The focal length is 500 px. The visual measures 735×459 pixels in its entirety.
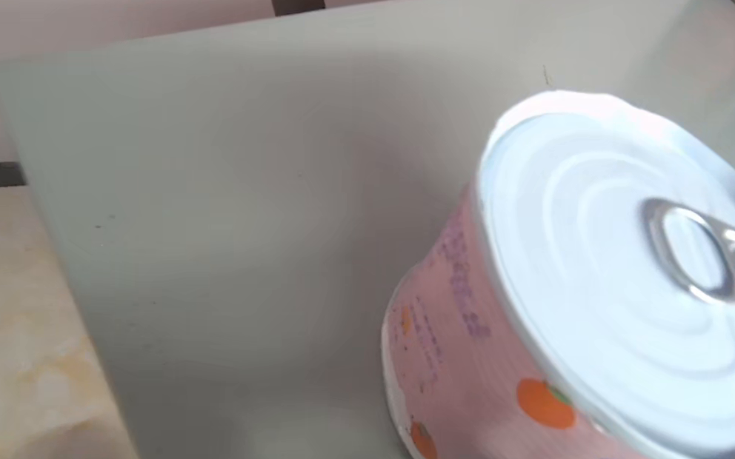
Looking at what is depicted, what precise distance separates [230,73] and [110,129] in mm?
42

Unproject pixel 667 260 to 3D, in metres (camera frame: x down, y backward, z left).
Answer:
(0.005, -0.086, -0.055)

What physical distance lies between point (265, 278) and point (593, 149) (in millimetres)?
86

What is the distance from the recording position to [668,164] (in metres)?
0.103

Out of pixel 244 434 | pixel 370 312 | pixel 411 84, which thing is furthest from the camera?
pixel 411 84

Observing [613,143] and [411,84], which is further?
[411,84]

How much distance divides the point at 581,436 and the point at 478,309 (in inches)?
0.94

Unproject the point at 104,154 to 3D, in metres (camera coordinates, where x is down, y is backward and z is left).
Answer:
(-0.019, -0.143, 0.071)

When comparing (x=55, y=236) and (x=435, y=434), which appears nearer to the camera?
(x=435, y=434)

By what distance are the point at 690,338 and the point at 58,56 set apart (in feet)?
0.582

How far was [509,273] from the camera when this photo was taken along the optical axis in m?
0.078

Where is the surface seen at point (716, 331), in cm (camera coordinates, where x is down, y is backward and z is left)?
(1.7, -8.2, -6.1)

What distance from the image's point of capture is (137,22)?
478mm

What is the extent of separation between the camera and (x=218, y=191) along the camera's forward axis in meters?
0.146

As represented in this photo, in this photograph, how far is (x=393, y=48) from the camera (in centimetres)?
19.9

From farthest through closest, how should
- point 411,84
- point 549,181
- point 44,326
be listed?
point 44,326 → point 411,84 → point 549,181

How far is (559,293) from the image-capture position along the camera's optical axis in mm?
78

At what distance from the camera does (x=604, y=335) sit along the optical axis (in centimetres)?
7.6

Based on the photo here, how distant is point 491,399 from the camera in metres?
0.085

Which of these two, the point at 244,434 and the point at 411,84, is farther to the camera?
the point at 411,84

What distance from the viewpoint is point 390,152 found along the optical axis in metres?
0.170

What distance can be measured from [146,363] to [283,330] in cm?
3.1

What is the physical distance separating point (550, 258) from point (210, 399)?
81 mm
